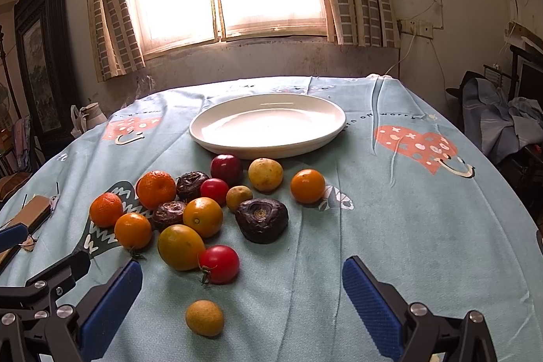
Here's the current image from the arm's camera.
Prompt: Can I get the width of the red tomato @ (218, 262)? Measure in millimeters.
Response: 31 millimeters.

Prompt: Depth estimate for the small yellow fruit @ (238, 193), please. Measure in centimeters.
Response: 24.7 centimeters.

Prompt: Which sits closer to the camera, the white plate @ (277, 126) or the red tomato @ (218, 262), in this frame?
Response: The red tomato.

